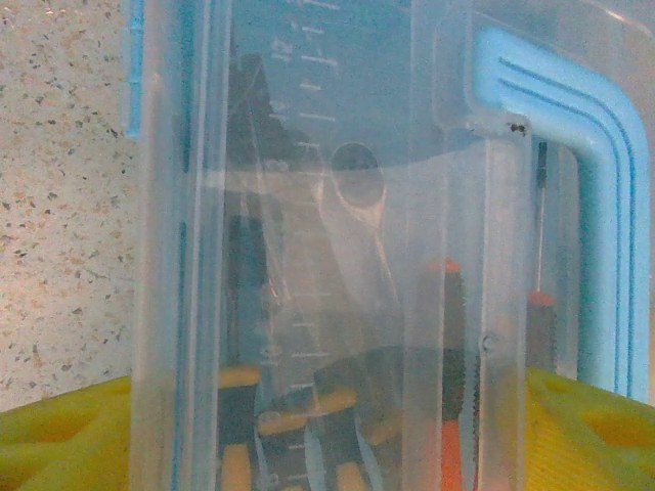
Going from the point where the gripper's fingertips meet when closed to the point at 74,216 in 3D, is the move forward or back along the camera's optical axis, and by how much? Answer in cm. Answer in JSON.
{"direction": "forward", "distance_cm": 6.9}

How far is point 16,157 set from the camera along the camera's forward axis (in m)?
0.16

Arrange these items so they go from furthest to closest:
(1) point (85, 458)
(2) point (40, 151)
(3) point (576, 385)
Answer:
(2) point (40, 151), (3) point (576, 385), (1) point (85, 458)

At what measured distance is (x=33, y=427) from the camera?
65mm

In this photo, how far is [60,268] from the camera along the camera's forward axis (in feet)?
0.53

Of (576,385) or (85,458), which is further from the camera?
(576,385)

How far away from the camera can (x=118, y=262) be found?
0.546 ft

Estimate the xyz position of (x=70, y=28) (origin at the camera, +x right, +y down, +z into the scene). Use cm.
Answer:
(-10.5, -8.9, 16.2)

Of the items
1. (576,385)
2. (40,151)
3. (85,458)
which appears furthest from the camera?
(40,151)

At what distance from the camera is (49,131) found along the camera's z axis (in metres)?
0.16

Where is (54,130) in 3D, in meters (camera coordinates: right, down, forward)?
(-0.111, -0.046, 0.160)

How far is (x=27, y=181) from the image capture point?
6.18 inches

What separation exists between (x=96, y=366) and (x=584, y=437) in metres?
0.17

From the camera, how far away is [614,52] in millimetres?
249

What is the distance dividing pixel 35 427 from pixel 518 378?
88 mm

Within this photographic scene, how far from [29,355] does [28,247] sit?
0.04 metres

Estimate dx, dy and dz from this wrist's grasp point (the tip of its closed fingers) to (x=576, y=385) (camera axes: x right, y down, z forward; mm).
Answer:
(49, -6, -14)

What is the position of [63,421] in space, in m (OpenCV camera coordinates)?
(-0.047, 0.031, 0.070)

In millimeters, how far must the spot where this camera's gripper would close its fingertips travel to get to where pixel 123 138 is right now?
139

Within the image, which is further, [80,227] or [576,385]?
[80,227]

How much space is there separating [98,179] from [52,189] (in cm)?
1.7

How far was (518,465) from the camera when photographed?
0.241 ft

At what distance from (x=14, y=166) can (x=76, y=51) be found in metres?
0.05

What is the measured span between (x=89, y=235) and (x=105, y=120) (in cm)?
4.9

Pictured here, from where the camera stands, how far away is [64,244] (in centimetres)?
16.1

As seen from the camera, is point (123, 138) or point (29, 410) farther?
point (123, 138)

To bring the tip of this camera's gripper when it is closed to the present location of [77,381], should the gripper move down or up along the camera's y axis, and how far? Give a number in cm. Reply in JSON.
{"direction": "down", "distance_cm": 2.2}
